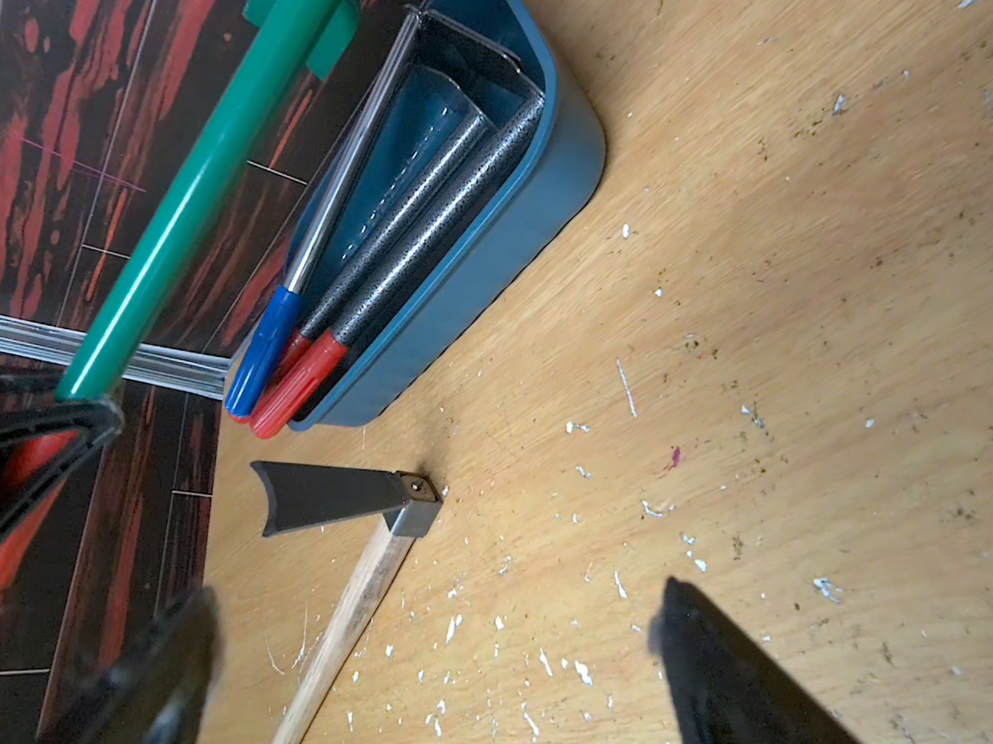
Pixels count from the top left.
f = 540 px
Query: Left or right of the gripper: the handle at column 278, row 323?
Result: left
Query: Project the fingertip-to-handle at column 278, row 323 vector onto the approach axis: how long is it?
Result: 33.3 cm
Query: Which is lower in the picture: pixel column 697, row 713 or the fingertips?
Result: pixel column 697, row 713
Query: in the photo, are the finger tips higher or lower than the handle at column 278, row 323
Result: lower
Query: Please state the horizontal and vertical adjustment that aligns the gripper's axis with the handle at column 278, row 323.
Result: left: 12.4 cm; down: 12.1 cm
